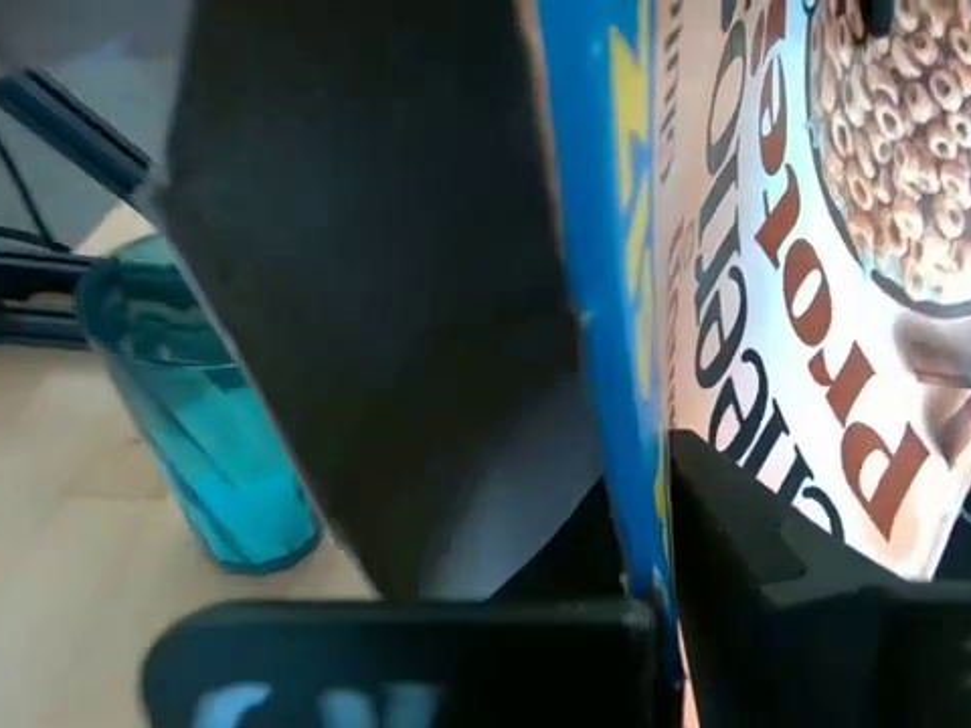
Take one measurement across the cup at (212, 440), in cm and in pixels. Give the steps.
Physical span ≈ 16.7 cm
Edge pixels: (110, 257), (283, 566)
Apparent span = √((283 - 110)² + (566 - 257)²) = 354 px
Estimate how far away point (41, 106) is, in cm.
32.7
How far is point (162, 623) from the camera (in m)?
0.306
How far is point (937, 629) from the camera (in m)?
0.034
